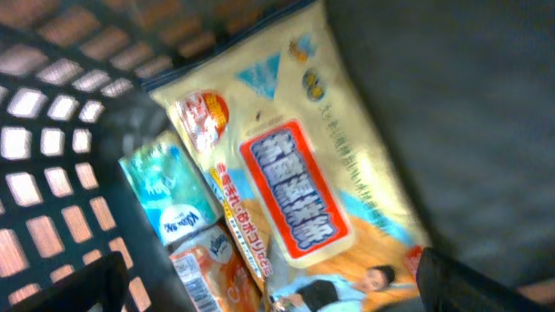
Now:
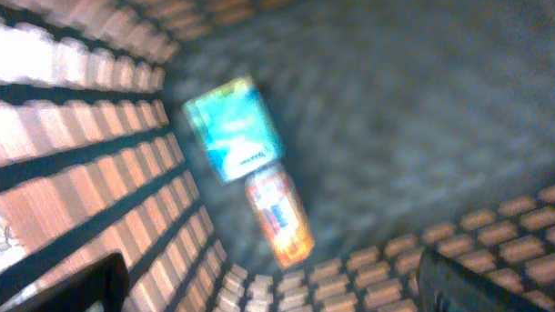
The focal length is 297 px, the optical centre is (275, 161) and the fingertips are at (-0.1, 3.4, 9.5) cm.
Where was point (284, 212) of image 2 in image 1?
[209, 288]
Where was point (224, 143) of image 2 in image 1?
[154, 204]
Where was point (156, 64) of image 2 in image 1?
[75, 125]
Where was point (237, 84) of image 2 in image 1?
[158, 142]
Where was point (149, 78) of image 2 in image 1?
[67, 141]
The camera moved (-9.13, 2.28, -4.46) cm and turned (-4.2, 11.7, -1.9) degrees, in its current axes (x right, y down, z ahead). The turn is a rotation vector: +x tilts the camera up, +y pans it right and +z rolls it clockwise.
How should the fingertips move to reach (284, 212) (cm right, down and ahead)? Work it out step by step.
Same point in image 1: (209, 288)
Lens distortion: small
With the camera's turn undone = (209, 288) rotated by (4.2, -11.7, 1.9) degrees = (140, 267)
Shift in x = 140 − 284 = -144 px
Pixels from centre = 140 − 275 = -135 px
Depth = (focal length × move right − pixels from centre × move ahead) ÷ shift = (297 × (-9.13) − (-135) × (-4.46)) ÷ (-144) = (-2711.61 − 602.1) ÷ (-144) = -3313.71 ÷ (-144) = 23.0 cm
Right of the camera = (x − centre x) × depth ÷ focal length = (284 − 275) × 23.0 ÷ 297 = 0.7 cm
Down from the camera = (y − centre y) × depth ÷ focal length = (212 − 161) × 23.0 ÷ 297 = 3.9 cm
Offset = (right, down, depth) − fingertips = (0.7, 3.9, 23.0) − (-0.1, 3.4, 9.5) = (0.8, 0.5, 13.5) cm
Between the fingers? no
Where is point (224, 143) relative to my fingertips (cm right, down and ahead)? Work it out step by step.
Same point in image 1: (154, 204)
Lens distortion: small
With the camera's turn undone = (154, 204) rotated by (4.2, -11.7, 1.9) degrees = (76, 180)
Shift in x = 76 − 224 = -148 px
Pixels from centre = 76 − 275 = -199 px
Depth = (focal length × move right − pixels from centre × move ahead) ÷ shift = (297 × (-9.13) − (-199) × (-4.46)) ÷ (-148) = (-2711.61 − 887.54) ÷ (-148) = -3599.15 ÷ (-148) = 24.3 cm
Right of the camera = (x − centre x) × depth ÷ focal length = (224 − 275) × 24.3 ÷ 297 = -4.2 cm
Down from the camera = (y − centre y) × depth ÷ focal length = (143 − 161) × 24.3 ÷ 297 = -1.5 cm
Offset = (right, down, depth) − fingertips = (-4.2, -1.5, 24.3) − (-0.1, 3.4, 9.5) = (-4.1, -4.9, 14.8) cm
Between the fingers? no
